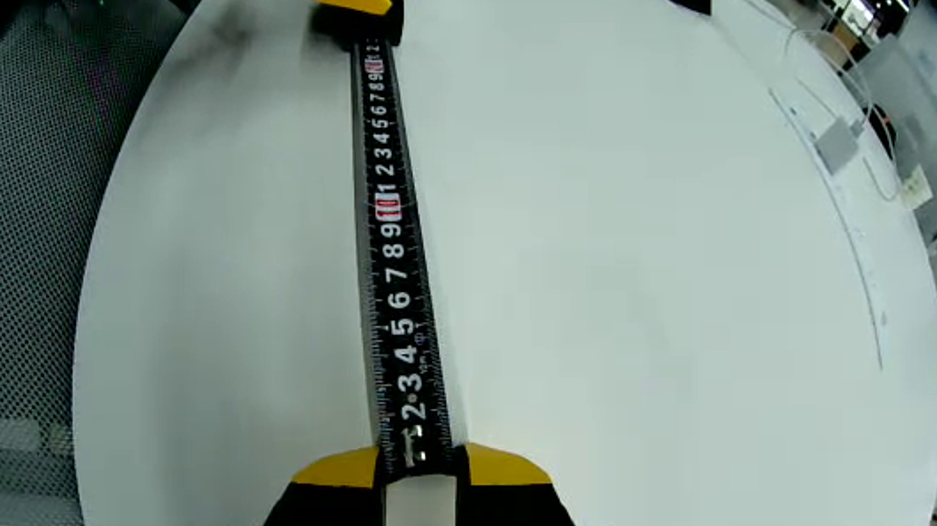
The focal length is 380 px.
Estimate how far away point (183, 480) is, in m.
0.117
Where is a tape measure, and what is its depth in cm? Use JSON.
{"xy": [401, 335], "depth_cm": 12.1}
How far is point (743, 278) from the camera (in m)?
0.150
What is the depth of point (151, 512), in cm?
10.9
